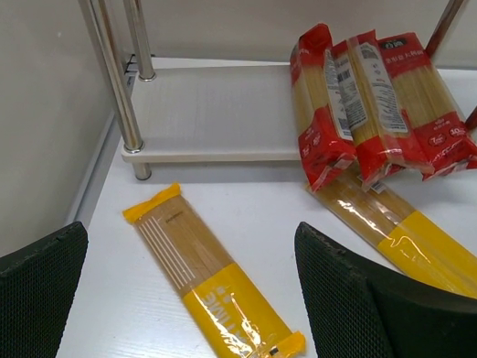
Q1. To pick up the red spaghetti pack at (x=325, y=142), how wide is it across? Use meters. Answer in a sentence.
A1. The estimated width of the red spaghetti pack at (x=325, y=142) is 0.062 metres.

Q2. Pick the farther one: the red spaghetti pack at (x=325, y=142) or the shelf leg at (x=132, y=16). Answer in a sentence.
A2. Given the red spaghetti pack at (x=325, y=142) and the shelf leg at (x=132, y=16), the farther one from the lens is the shelf leg.

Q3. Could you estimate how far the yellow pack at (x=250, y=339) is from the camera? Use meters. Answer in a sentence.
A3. The distance from the camera to the yellow pack at (x=250, y=339) comes out to 0.395 metres.

